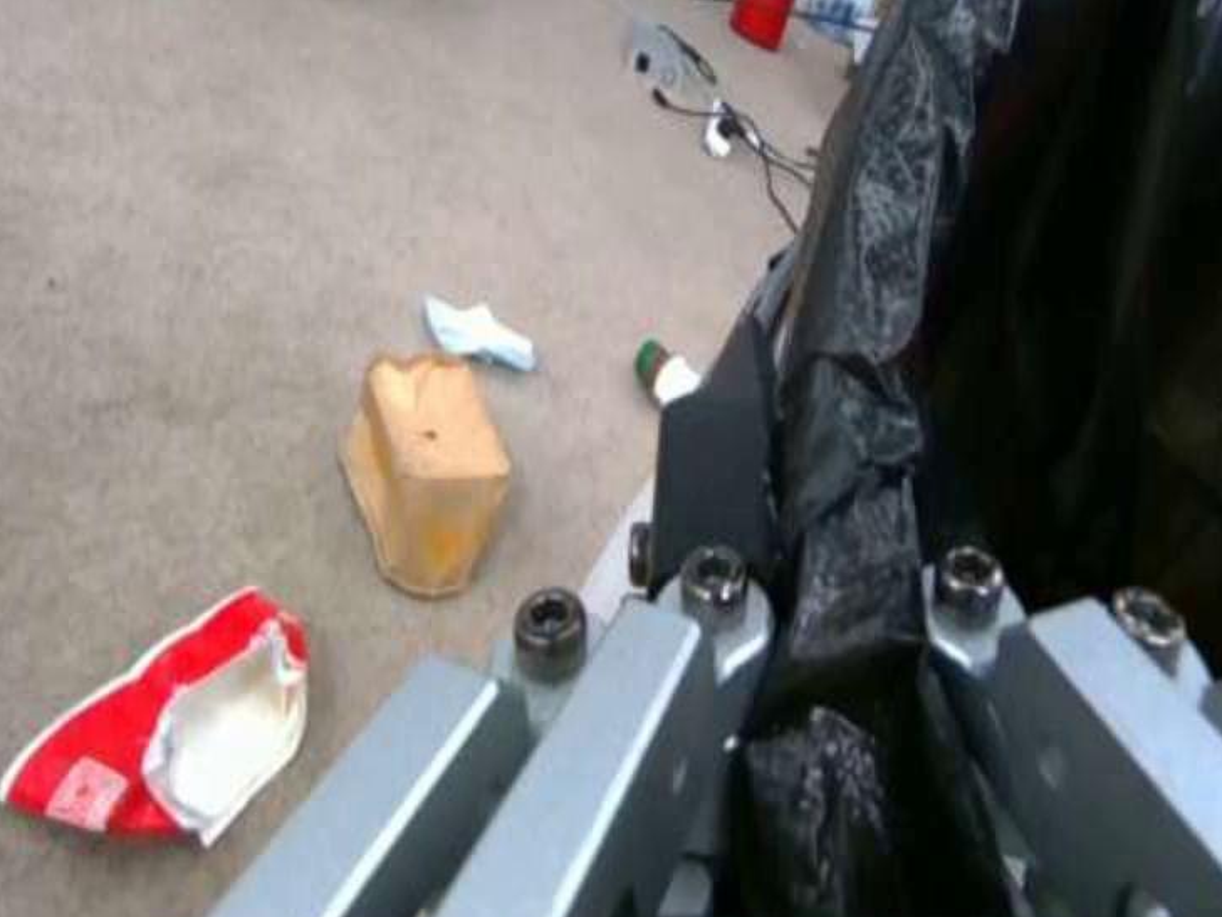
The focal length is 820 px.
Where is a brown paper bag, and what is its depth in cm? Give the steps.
Pixel: (425, 469)
Opposite edges: (354, 499), (504, 444)
Size in pixels = √((504 − 354)² + (499 − 444)²) = 160 px
Actual size ≈ 12.9 cm
Depth = focal length × actual size ÷ size in pixels = 820 × 12.9 ÷ 160 = 66.1 cm
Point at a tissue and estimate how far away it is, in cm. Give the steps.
Pixel: (480, 331)
Opposite edges: (423, 319), (534, 347)
Size in pixels = √((534 − 423)² + (347 − 319)²) = 114 px
Actual size ≈ 12.1 cm
Depth = focal length × actual size ÷ size in pixels = 820 × 12.1 ÷ 114 = 87.0 cm
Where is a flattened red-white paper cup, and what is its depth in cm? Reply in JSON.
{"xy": [160, 723], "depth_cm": 45.2}
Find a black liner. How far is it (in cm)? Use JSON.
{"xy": [1219, 200], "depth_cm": 18.6}
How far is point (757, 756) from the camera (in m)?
0.096
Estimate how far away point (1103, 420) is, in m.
0.205
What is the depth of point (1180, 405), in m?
0.214
